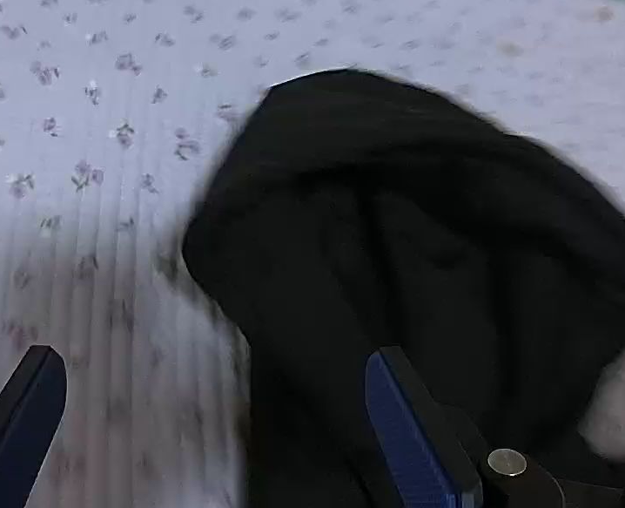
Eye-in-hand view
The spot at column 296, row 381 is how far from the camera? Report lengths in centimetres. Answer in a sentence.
That's 23.1 cm.
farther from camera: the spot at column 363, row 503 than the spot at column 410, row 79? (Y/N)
N
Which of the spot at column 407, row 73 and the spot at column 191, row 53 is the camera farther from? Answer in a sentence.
The spot at column 407, row 73 is the more distant one.
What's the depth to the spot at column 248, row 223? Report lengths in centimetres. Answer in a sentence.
The camera is 23.4 cm from the spot at column 248, row 223.
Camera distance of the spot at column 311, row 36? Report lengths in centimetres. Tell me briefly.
37.7 cm or so.
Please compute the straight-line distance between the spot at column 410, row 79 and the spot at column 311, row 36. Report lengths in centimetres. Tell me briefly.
Best guess: 8.3 cm.
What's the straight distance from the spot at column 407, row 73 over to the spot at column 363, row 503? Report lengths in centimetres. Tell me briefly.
roughly 30.7 cm
